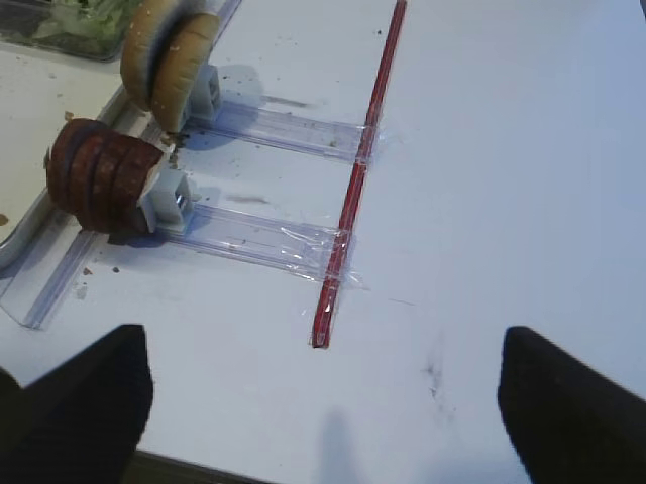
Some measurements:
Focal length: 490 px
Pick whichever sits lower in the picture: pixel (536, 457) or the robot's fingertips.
pixel (536, 457)
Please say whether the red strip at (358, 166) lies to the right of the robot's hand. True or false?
true
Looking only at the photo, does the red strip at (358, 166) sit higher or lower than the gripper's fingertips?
higher
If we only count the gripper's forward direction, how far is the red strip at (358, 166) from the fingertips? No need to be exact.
approximately 266 mm
